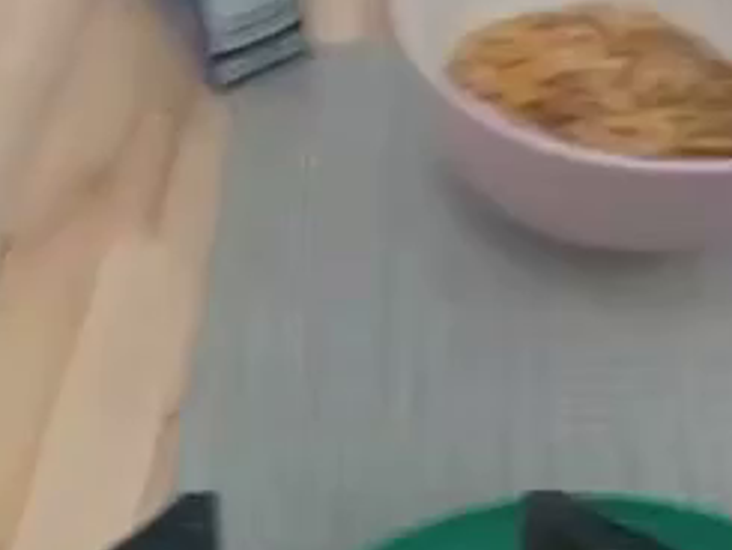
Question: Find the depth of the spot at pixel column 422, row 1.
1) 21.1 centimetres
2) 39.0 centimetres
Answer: 2) 39.0 centimetres

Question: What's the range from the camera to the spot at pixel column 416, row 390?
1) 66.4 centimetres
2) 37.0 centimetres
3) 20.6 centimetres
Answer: 2) 37.0 centimetres

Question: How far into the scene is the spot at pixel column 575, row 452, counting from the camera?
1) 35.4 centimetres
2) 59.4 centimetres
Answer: 1) 35.4 centimetres

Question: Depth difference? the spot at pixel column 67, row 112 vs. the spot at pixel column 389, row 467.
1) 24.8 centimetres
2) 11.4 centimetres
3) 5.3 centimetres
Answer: 2) 11.4 centimetres

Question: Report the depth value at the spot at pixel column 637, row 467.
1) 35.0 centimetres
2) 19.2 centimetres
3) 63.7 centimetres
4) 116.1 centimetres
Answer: 1) 35.0 centimetres

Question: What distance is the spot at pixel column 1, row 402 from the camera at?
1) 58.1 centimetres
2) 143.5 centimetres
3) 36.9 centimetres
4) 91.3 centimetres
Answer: 3) 36.9 centimetres

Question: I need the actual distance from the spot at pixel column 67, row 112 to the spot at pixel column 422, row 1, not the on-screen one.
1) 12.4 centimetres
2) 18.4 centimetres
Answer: 2) 18.4 centimetres

